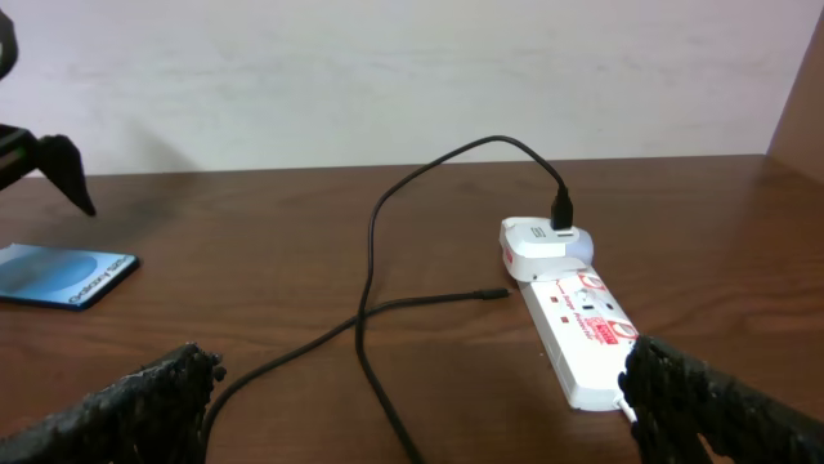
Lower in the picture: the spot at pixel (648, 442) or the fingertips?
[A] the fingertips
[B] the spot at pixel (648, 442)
B
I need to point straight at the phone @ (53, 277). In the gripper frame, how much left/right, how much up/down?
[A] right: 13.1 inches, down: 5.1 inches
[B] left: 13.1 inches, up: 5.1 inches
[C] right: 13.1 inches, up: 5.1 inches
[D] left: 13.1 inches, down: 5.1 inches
D
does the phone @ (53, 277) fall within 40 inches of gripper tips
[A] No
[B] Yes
B
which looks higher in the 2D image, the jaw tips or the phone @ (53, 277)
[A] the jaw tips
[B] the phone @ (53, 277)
B
